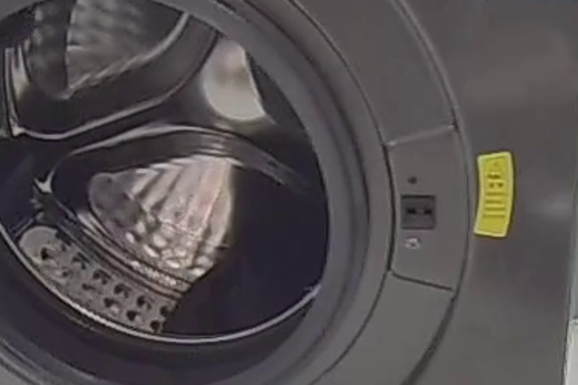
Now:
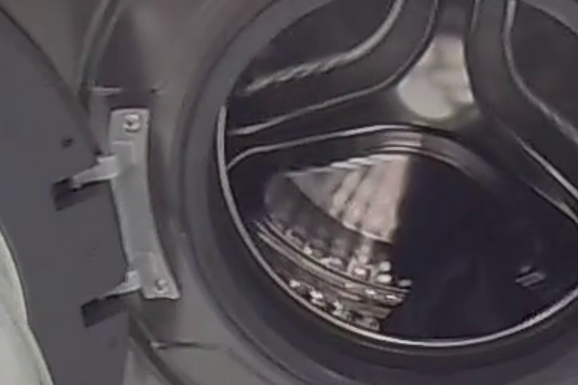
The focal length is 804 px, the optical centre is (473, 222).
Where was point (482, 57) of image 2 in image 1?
[251, 60]
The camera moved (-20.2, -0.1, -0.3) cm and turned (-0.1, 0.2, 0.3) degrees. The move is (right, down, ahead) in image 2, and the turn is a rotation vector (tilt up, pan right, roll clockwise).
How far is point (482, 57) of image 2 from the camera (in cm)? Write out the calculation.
Match in image 1: (251, 60)
Lens distortion: too large to triangulate
Depth by eye ≈ 67.4 cm
